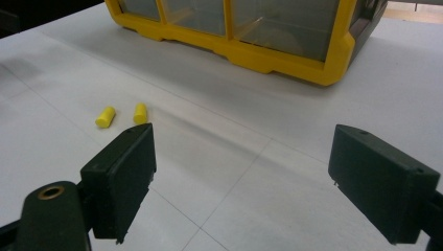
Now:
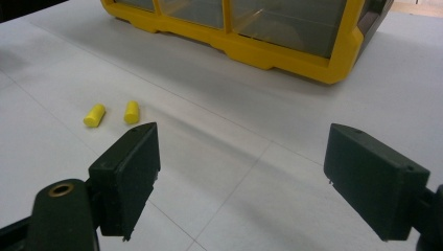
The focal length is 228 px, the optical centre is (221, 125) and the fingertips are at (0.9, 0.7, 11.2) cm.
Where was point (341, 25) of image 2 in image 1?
[333, 31]
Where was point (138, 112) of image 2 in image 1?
[146, 113]
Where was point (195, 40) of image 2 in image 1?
[199, 47]
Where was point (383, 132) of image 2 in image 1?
[378, 129]
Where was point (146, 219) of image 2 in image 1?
[155, 208]
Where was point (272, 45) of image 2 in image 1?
[271, 50]
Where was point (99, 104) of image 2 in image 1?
[110, 106]
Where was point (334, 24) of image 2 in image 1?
[328, 30]
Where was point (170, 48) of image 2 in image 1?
[175, 55]
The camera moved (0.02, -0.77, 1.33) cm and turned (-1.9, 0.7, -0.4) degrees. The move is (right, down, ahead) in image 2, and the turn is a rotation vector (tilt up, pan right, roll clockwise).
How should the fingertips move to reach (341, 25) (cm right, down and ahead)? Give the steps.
Same point in image 1: (333, 31)
Lens distortion: small
With the camera's turn undone = (333, 31) rotated by (1.9, -0.7, 0.4) degrees = (332, 23)
Parallax in x = 332 - 341 = -9 px, too small to triangulate
Depth by eye: about 17.3 cm
Right of the camera = (x - centre x) * depth / focal length = (341 - 221) * 17.3 / 228 = 9.1 cm
Down from the camera = (y - centre y) * depth / focal length = (25 - 125) * 17.3 / 228 = -7.6 cm
Offset = (right, down, depth) - fingertips = (9.1, -7.6, 17.3) - (0.9, 0.7, 11.2) = (8.2, -8.3, 6.1) cm
Is that point where the fingertips would close? no
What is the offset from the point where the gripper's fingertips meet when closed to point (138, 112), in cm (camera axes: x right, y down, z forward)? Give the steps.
Same point in image 1: (146, 113)
Lens distortion: small
With the camera's turn undone = (146, 113) rotated by (1.9, -0.7, 0.4) degrees = (143, 105)
Parallax in y = 105 - 112 = -7 px, too small to triangulate
Depth by eye: about 21.0 cm
Right of the camera = (x - centre x) * depth / focal length = (138 - 221) * 21.0 / 228 = -7.6 cm
Down from the camera = (y - centre y) * depth / focal length = (112 - 125) * 21.0 / 228 = -1.2 cm
Offset = (right, down, depth) - fingertips = (-7.6, -1.2, 21.0) - (0.9, 0.7, 11.2) = (-8.5, -1.9, 9.8) cm
Is that point where the fingertips would close? no
